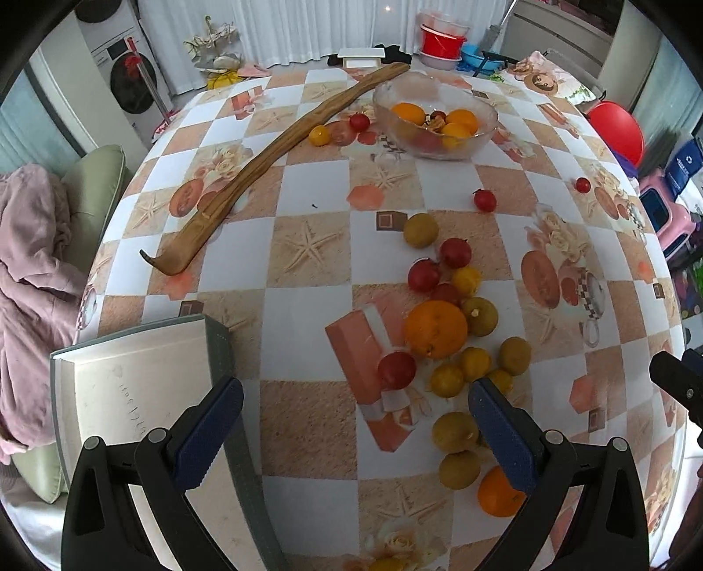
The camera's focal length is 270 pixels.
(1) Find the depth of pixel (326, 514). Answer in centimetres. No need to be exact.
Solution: about 14 centimetres
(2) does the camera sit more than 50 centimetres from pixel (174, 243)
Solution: no
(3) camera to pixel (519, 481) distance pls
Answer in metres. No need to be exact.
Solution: about 0.06 metres
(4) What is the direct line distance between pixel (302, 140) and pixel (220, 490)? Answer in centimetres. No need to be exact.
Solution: about 33 centimetres
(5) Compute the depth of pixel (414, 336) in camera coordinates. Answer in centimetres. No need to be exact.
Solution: about 15 centimetres
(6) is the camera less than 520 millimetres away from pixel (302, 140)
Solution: yes
